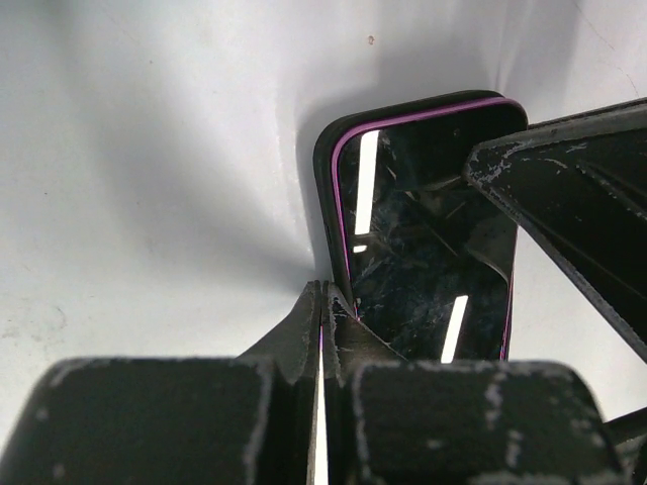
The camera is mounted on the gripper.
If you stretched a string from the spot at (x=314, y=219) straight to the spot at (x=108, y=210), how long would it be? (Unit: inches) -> 2.6 inches.
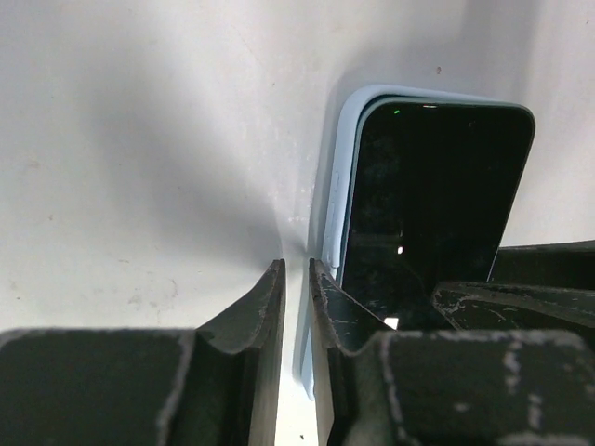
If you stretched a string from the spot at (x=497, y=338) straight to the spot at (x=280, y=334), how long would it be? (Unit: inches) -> 3.4 inches.
